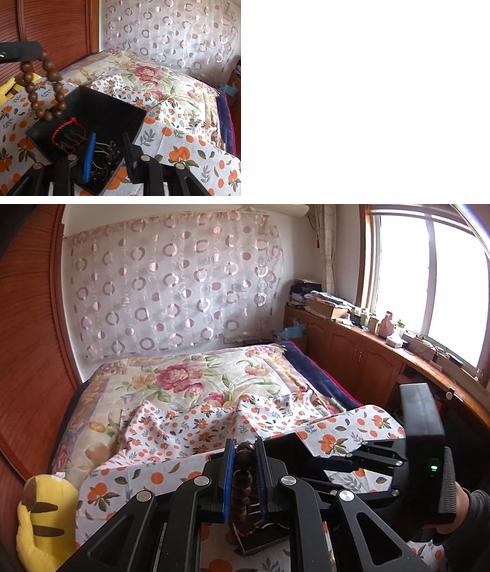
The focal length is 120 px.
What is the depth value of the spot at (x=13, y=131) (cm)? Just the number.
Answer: 16.0
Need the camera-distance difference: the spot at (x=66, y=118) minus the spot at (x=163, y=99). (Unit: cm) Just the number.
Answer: -53.6
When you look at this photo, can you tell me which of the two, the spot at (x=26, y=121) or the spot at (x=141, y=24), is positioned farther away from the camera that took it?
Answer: spot at (x=141, y=24)
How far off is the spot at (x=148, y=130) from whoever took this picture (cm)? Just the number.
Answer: 20.2
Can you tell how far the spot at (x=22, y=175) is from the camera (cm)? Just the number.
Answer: 10.2
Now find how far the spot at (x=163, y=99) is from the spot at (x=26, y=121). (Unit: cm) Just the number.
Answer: 72.0
